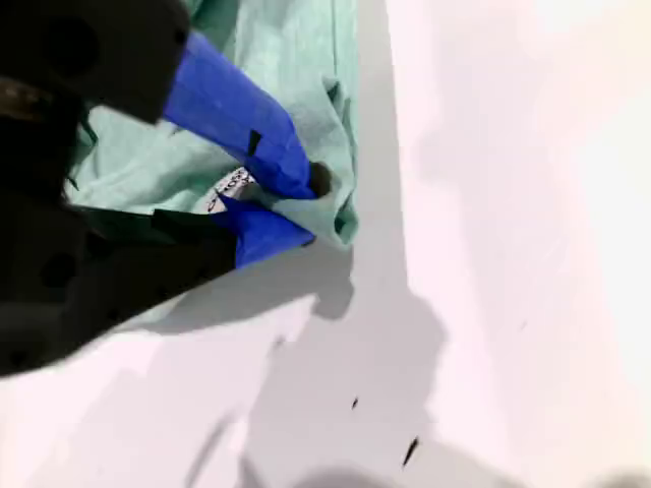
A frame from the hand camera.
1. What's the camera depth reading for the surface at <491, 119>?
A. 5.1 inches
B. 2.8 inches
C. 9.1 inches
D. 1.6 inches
A
